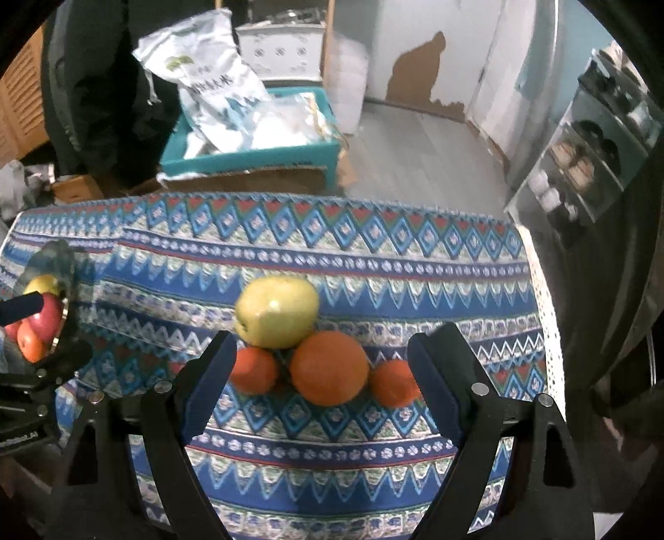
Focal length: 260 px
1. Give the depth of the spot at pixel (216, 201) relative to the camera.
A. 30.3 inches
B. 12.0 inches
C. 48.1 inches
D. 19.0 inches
B
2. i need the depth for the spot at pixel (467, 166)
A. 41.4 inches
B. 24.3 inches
A
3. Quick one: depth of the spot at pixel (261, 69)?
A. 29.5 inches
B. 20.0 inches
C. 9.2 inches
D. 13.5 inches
B
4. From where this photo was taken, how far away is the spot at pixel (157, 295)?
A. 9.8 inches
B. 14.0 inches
A
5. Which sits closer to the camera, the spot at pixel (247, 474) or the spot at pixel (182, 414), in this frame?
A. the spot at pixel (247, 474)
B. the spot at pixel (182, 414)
B
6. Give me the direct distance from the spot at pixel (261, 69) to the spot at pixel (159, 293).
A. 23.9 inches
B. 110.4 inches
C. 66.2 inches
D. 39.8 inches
A
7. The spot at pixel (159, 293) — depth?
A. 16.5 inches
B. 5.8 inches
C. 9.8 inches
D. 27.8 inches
C
